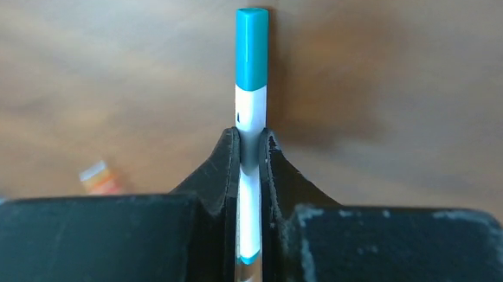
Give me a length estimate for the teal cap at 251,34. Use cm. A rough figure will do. 3 cm, roughly.
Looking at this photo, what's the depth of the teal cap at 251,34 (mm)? Roughly 121 mm.
